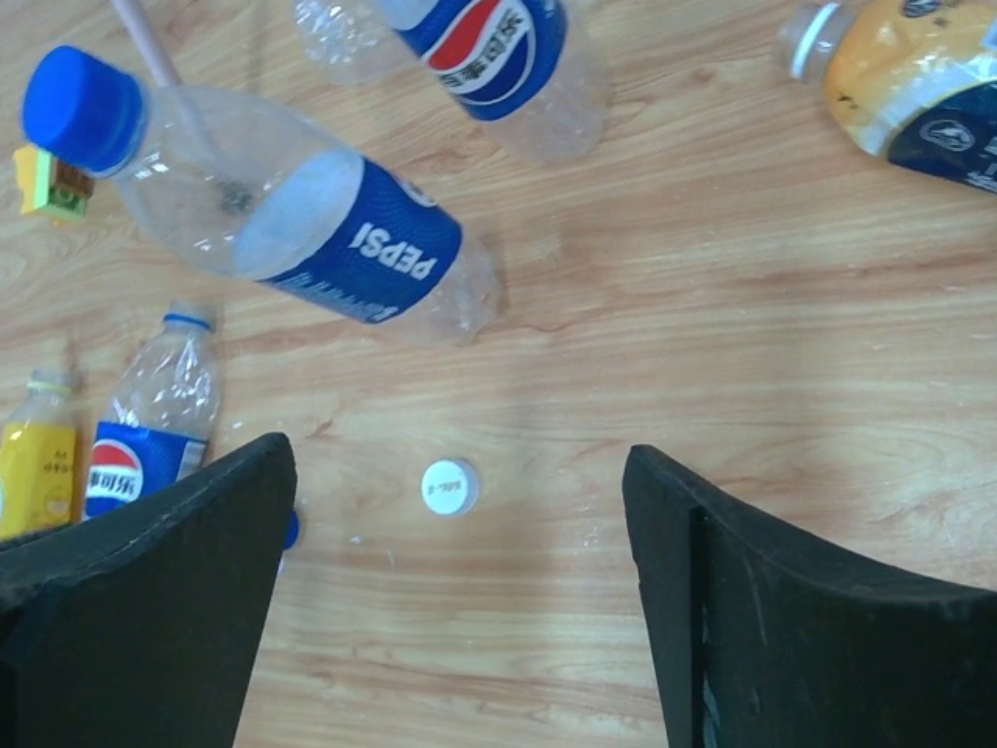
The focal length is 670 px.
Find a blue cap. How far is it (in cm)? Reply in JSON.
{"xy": [83, 108], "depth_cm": 17.5}
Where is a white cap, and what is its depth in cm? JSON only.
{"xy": [449, 483], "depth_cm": 35.7}
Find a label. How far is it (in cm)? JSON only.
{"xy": [486, 42], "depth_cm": 26.6}
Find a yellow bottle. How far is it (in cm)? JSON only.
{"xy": [24, 505], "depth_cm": 48.4}
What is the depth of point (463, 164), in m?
0.397
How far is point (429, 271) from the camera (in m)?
0.306
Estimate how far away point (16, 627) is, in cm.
6.3
